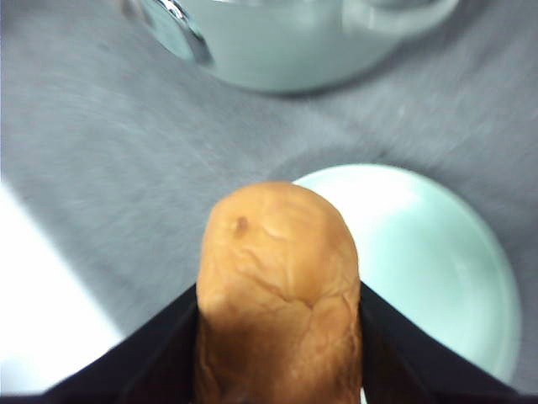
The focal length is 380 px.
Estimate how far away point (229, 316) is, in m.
0.09
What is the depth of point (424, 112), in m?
0.32
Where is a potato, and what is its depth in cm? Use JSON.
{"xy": [277, 253], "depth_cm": 9.6}
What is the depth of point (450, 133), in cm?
31.2
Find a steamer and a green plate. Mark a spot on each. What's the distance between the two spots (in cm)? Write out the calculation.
Steamer: pixel (286, 43), depth ≈ 24.0 cm
Green plate: pixel (437, 253), depth ≈ 28.8 cm
Offset in the image plane ≈ 18.1 cm
Depth offset = 28.8 - 24.0 = 4.8 cm
Straight-line distance = sqrt(offset in the image plane^2 + depth offset^2) = sqrt(18.1^2 + 4.8^2) = 18.7 cm
